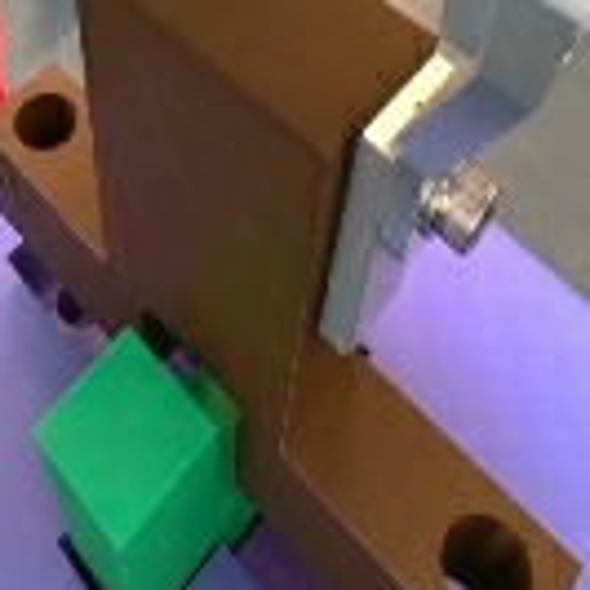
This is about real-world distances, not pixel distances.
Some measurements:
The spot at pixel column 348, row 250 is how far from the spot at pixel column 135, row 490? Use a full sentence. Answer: distance from the spot at pixel column 135, row 490 to the spot at pixel column 348, row 250 is roughly 6.1 cm
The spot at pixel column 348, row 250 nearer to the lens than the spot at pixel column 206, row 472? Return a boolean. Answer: true
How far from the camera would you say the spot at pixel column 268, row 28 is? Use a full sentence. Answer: The distance from the camera to the spot at pixel column 268, row 28 comes out to 12.5 cm.
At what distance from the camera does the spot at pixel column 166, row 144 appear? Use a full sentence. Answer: The photo places the spot at pixel column 166, row 144 at a depth of 14.0 cm.
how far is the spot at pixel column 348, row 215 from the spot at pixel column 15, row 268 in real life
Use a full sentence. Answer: The vector from the spot at pixel column 15, row 268 to the spot at pixel column 348, row 215 has a length of 16.0 cm.
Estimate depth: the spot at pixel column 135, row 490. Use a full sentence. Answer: Looking through the camera, the spot at pixel column 135, row 490 is about 14.7 cm away.
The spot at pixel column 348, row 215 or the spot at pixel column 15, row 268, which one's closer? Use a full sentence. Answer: Between the spot at pixel column 15, row 268 and the spot at pixel column 348, row 215, the one more in the foreground is the spot at pixel column 348, row 215.
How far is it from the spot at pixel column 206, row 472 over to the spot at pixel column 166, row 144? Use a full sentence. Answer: Taking depth into account, the spot at pixel column 206, row 472 and the spot at pixel column 166, row 144 are 6.0 cm apart.
